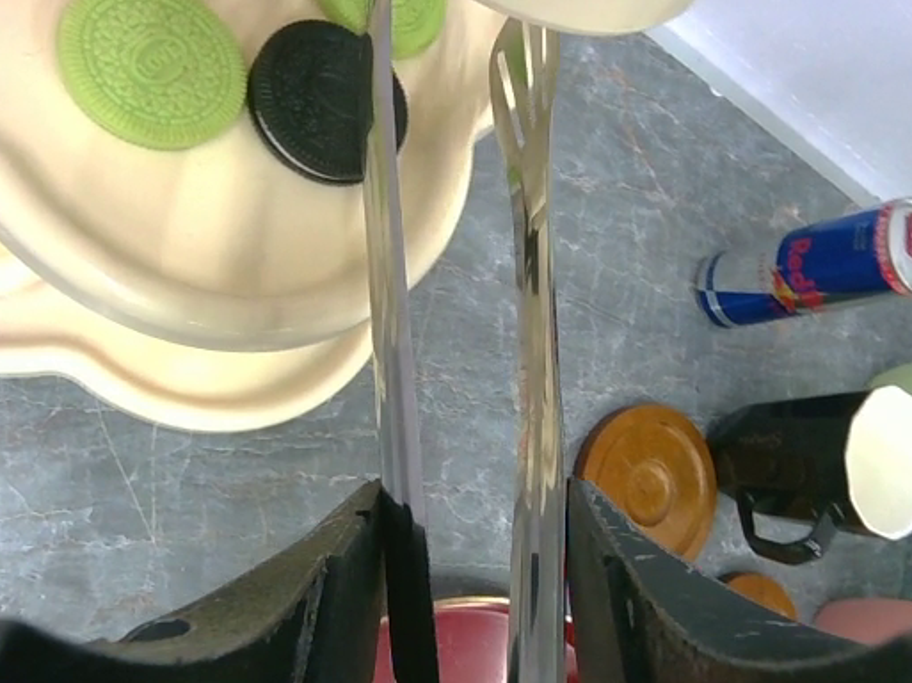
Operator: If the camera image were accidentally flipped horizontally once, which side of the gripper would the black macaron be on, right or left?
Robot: right
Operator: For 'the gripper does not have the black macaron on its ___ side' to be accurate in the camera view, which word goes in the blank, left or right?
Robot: right
